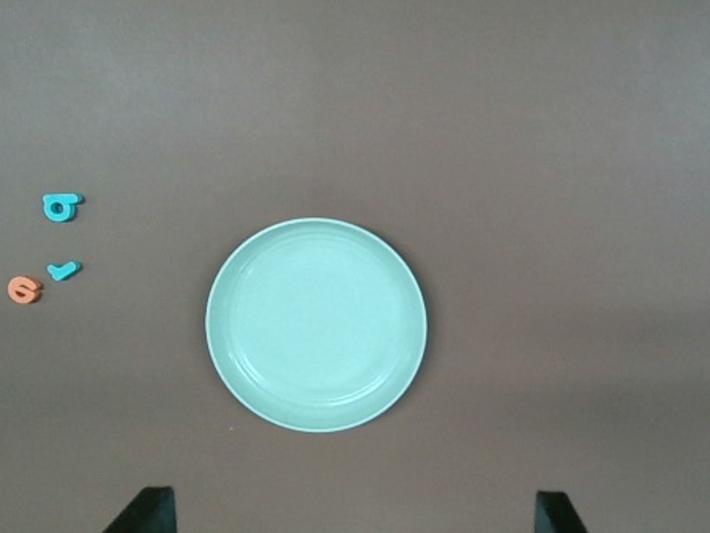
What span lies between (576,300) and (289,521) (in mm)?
358

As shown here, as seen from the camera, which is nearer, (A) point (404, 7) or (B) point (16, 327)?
(A) point (404, 7)

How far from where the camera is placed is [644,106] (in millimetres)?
523

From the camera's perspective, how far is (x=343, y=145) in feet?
1.807

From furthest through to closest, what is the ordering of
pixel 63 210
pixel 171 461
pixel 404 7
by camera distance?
pixel 171 461, pixel 63 210, pixel 404 7

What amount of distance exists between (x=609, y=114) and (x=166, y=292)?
1.430 feet

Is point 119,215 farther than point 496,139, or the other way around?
point 119,215

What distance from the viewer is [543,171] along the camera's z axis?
0.539 meters

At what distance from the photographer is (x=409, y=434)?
588mm

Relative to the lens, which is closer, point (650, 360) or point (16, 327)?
point (650, 360)

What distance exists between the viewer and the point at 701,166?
0.527 meters

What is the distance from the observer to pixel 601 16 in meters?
0.516

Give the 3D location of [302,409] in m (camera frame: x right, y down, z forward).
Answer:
(-0.049, 0.135, 0.578)

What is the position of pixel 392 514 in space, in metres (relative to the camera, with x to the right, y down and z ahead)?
(0.037, 0.249, 0.602)

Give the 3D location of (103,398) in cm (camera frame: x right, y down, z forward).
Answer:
(-24.4, 12.8, 60.8)

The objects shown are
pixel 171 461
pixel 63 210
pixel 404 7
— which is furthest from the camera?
pixel 171 461

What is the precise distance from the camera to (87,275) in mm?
589

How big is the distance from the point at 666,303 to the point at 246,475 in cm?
43.8

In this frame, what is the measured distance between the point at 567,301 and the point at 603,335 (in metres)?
0.048

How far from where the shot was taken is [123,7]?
548mm

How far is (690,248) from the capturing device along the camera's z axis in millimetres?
539

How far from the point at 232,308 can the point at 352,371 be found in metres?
0.125

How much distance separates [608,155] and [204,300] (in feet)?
1.290
